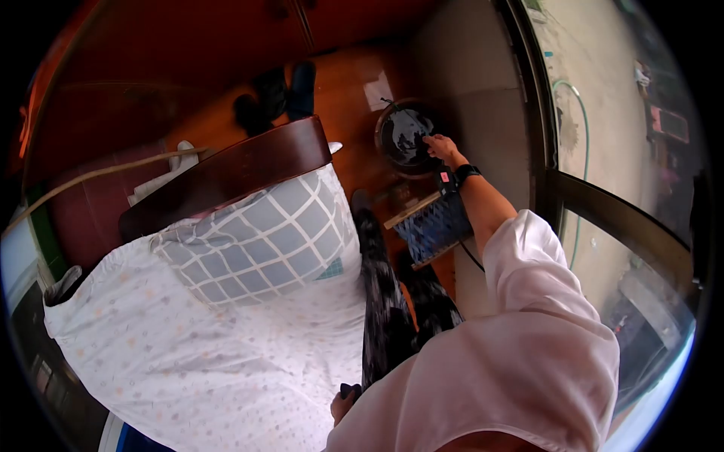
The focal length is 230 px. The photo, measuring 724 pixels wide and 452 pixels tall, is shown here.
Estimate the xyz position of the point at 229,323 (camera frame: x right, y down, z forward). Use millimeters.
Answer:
(-445, 337, 683)

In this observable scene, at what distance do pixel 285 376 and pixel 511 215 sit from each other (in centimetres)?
106.0

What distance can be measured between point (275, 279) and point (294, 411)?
86.6cm

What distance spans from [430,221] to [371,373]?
0.540 metres

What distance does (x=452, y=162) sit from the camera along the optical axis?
44.3 centimetres

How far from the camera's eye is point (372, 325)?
1.801 feet

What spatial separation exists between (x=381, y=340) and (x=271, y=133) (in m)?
0.512

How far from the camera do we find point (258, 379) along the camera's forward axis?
2.434 feet

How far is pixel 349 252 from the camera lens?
0.740m

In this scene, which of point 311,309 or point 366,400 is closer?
point 366,400

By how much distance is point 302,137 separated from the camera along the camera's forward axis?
406 millimetres

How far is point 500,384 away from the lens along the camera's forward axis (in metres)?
0.147

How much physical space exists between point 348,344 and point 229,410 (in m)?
0.579

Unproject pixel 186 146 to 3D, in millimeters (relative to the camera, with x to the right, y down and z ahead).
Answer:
(-778, -377, 816)

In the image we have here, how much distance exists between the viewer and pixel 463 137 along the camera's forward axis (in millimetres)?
637

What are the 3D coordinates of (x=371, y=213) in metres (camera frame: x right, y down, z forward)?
(0.072, -0.065, 1.021)

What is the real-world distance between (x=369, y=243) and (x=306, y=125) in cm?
52.7

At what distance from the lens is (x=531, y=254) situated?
8.71 inches

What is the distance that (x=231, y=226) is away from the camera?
0.472m
